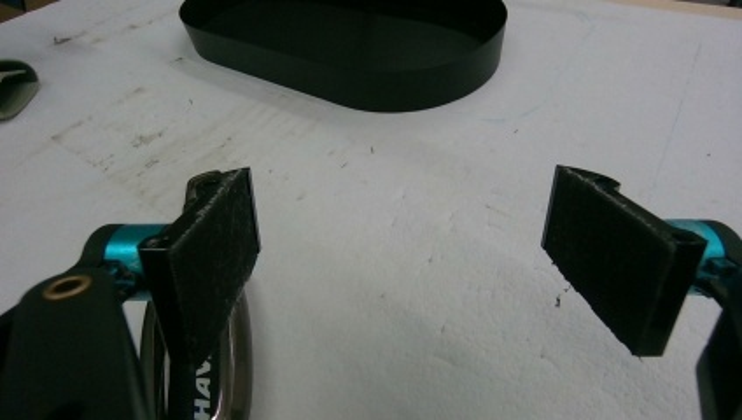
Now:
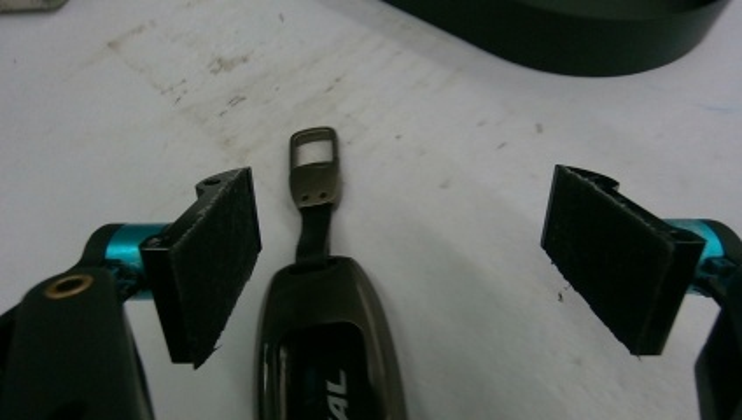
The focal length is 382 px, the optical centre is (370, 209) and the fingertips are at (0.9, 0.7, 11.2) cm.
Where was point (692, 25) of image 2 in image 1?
[484, 59]
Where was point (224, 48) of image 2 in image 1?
[145, 128]
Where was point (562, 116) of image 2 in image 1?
[389, 140]
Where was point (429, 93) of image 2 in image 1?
[295, 138]
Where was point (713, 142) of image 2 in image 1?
[491, 141]
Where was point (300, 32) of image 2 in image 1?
[203, 110]
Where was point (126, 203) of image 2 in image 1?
[60, 247]
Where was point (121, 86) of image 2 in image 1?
[61, 166]
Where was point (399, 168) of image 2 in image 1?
[269, 191]
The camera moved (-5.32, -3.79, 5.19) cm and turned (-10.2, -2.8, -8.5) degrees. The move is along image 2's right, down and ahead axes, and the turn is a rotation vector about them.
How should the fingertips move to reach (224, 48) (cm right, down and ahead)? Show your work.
In image 1: (145, 128)
Lens distortion: small
Corrected for the turn = (145, 128) rotated by (10.2, 2.8, 8.5) degrees = (176, 24)
Shift in x = 176 - 224 = -48 px
Pixels from centre = 176 - 370 = -194 px
Depth = (focal length * move right - pixels from centre * move ahead) / shift = (382 * (-5.32) - (-194) * 5.19) / (-48) = (-2032.24 - (-1006.86)) / (-48) = -1025.38 / (-48) = 21.4 cm
Right of the camera = (x - centre x) * depth / focal length = (224 - 370) * 21.4 / 382 = -8.2 cm
Down from the camera = (y - centre y) * depth / focal length = (48 - 209) * 21.4 / 382 = -9.0 cm
Offset = (right, down, depth) - fingertips = (-8.2, -9.0, 21.4) - (0.9, 0.7, 11.2) = (-9.1, -9.7, 10.2) cm
Is that point where the fingertips would close? no
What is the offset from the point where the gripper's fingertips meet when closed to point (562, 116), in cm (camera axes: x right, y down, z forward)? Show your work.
In image 1: (389, 140)
Lens distortion: small
Corrected for the turn = (389, 140) rotated by (10.2, 2.8, 8.5) degrees = (425, 72)
Shift in x = 425 - 562 = -137 px
Pixels from centre = 425 - 370 = 55 px
Depth = (focal length * move right - pixels from centre * move ahead) / shift = (382 * (-5.32) - 55 * 5.19) / (-137) = (-2032.24 - 285.45) / (-137) = -2317.69 / (-137) = 16.9 cm
Right of the camera = (x - centre x) * depth / focal length = (562 - 370) * 16.9 / 382 = 8.5 cm
Down from the camera = (y - centre y) * depth / focal length = (116 - 209) * 16.9 / 382 = -4.1 cm
Offset = (right, down, depth) - fingertips = (8.5, -4.1, 16.9) - (0.9, 0.7, 11.2) = (7.6, -4.8, 5.7) cm
Is that point where the fingertips would close? no
